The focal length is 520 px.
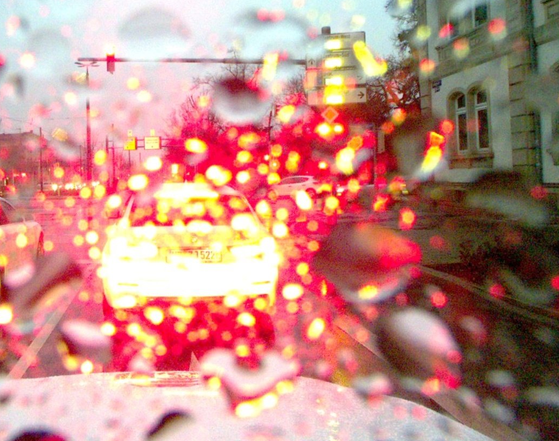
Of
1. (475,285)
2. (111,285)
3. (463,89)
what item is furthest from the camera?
(463,89)

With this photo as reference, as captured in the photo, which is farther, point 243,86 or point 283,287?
point 243,86

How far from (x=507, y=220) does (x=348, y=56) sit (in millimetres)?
6281

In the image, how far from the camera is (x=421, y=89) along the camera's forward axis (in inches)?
656

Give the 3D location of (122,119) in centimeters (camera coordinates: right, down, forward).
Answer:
(-2089, -1301, 6530)

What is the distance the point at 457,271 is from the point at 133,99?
62.5 metres

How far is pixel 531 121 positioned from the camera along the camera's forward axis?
591 inches

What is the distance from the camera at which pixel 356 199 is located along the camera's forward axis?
29777 millimetres

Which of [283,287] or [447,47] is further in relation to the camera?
[447,47]

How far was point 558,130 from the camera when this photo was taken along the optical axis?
14.5m

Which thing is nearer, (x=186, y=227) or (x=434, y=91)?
(x=186, y=227)

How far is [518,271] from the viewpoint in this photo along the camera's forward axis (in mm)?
7331

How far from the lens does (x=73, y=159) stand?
136ft

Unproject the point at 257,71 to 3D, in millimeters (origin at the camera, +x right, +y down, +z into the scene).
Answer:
(-841, -4721, 16767)

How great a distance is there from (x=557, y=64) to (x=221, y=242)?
12178 mm

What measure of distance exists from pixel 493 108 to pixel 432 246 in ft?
23.0

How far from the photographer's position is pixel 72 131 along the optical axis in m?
45.0

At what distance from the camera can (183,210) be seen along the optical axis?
494 cm

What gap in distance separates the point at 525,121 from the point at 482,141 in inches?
95.0

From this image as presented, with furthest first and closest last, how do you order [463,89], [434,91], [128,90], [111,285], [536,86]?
1. [128,90]
2. [434,91]
3. [463,89]
4. [536,86]
5. [111,285]

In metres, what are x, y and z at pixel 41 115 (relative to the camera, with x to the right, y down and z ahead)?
(-21.80, -9.41, 43.66)

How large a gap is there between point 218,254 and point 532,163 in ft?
40.1

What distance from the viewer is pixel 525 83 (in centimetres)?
1499
